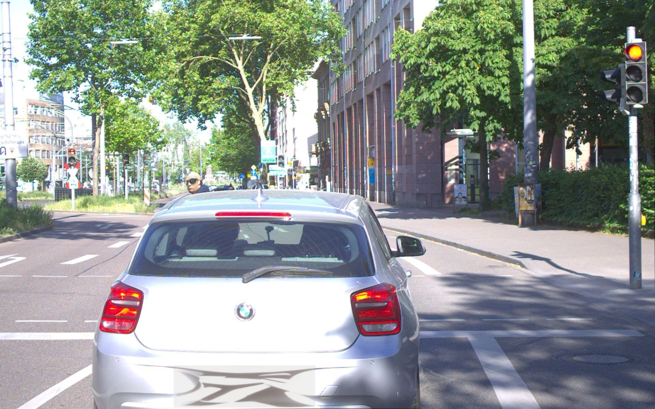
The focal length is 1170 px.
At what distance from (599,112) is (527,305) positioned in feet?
75.9

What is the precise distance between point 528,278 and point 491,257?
18.2 feet

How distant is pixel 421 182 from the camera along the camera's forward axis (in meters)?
62.6

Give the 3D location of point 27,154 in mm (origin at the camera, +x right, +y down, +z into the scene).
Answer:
(-9968, -1523, 39058)

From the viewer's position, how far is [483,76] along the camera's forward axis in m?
36.4

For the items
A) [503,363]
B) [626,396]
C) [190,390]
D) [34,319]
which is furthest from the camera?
[34,319]

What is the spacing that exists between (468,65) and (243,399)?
103 feet

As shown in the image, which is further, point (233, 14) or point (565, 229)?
point (233, 14)

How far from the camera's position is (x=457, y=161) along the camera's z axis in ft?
218

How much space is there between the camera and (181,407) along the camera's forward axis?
5717mm

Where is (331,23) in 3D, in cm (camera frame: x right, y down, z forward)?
(39, -1156, 7693)

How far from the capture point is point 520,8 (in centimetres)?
3612

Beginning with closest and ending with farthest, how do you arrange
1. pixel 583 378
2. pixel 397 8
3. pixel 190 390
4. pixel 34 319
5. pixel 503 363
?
pixel 190 390, pixel 583 378, pixel 503 363, pixel 34 319, pixel 397 8

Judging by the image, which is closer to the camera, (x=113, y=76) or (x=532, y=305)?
(x=532, y=305)

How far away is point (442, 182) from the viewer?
58803 mm

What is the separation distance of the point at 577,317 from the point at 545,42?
82.5 ft

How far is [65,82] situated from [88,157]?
5987 mm

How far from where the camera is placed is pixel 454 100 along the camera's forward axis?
38.9 meters

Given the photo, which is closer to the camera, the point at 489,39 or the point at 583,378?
the point at 583,378

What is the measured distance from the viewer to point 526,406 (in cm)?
775

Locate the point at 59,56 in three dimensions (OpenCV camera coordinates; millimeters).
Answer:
(-14133, -7646, 62268)

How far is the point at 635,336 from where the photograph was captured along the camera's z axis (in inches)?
450

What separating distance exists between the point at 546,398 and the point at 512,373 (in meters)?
1.11
